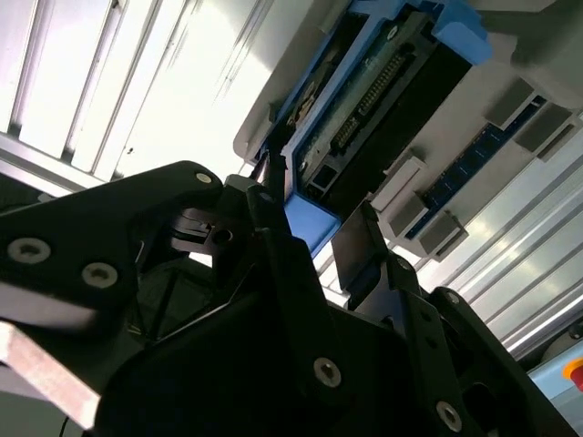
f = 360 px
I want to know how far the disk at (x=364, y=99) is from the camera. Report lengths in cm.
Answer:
11.8 cm.
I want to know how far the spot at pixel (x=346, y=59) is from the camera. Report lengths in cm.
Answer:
14.7 cm.
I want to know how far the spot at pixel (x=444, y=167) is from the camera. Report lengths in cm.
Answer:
28.9 cm.
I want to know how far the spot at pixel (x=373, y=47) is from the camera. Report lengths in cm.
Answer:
13.1 cm.
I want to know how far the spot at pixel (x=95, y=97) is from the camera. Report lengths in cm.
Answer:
26.5 cm.
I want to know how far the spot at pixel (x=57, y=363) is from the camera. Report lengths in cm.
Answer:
5.7 cm.
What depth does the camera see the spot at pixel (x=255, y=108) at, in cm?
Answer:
26.8 cm.
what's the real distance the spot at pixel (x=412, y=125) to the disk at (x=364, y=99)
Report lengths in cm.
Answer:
1.7 cm.
